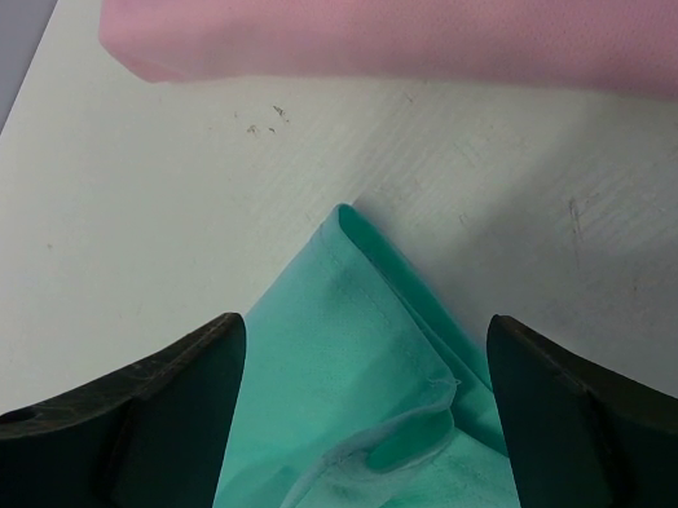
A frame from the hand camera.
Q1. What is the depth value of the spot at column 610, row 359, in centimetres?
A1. The spot at column 610, row 359 appears at a camera distance of 14.7 cm.

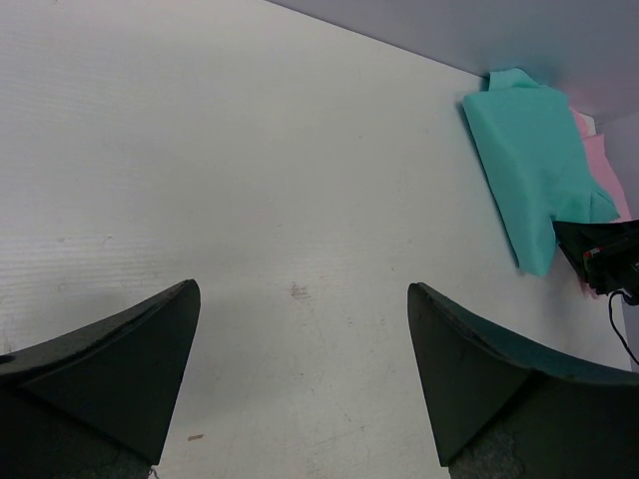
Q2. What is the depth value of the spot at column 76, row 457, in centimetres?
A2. The spot at column 76, row 457 appears at a camera distance of 7.5 cm.

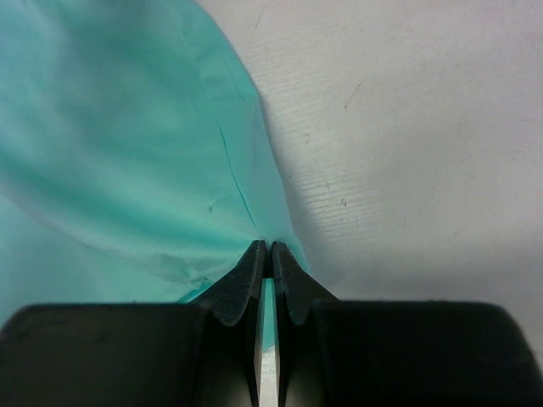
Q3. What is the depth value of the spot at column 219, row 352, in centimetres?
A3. The spot at column 219, row 352 appears at a camera distance of 4.8 cm.

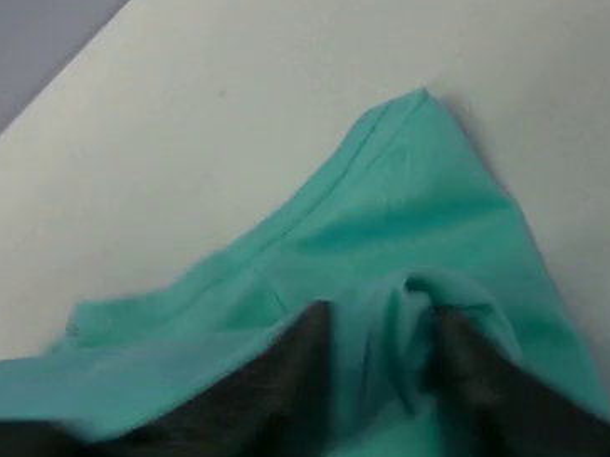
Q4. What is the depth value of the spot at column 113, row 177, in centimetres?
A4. The spot at column 113, row 177 appears at a camera distance of 34.3 cm.

